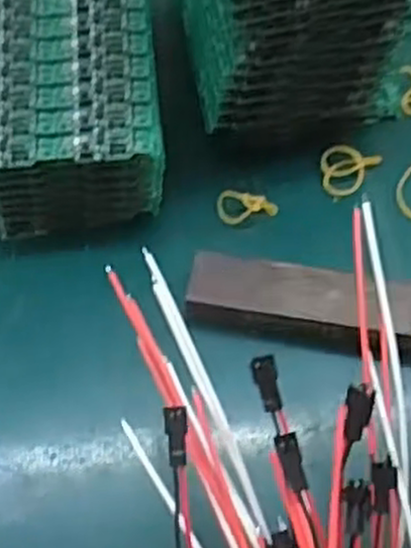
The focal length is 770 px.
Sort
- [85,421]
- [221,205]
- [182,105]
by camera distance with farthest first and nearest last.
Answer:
[182,105]
[221,205]
[85,421]

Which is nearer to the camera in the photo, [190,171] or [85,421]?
[85,421]

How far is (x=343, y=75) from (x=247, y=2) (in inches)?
2.72

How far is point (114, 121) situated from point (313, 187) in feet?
0.363

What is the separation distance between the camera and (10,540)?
0.317 metres

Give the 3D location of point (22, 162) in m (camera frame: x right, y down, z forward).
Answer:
(-0.080, -0.047, 0.348)

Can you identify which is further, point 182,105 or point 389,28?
point 182,105

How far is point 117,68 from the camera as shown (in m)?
0.374

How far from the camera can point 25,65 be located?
37.5cm

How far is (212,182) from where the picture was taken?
1.351 feet

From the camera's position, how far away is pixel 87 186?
369 millimetres

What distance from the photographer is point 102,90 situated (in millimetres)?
367

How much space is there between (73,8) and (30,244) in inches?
4.42

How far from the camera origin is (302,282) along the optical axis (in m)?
0.359

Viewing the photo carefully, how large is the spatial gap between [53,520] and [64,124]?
176 millimetres

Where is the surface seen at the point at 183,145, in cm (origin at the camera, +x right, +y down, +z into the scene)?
(-1.2, -6.6, 42.8)

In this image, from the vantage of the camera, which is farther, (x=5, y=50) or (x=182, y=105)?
(x=182, y=105)

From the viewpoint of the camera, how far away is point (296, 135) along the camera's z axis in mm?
431

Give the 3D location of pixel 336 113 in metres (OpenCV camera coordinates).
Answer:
(0.065, -0.078, 0.410)

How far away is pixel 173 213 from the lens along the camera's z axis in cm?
40.2

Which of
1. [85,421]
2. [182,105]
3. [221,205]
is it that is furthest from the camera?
[182,105]

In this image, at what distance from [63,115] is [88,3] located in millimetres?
66

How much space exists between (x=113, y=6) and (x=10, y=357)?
173 mm
